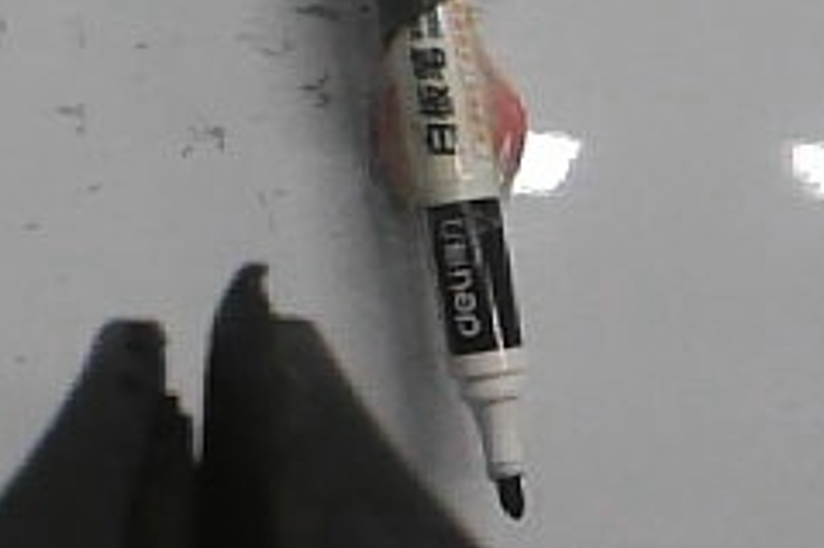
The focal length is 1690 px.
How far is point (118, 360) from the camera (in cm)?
11.7
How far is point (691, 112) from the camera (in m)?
0.345
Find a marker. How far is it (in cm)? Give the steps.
Location: (446, 112)
Opposite edges: (381, 160), (518, 146)
Apparent size = √((518 − 381)² + (160 − 146)²) = 138 px
True size ≈ 2.7 cm
Depth = focal length × true size / apparent size = 1690 × 2.7 / 138 = 33.1 cm
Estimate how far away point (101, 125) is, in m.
0.348
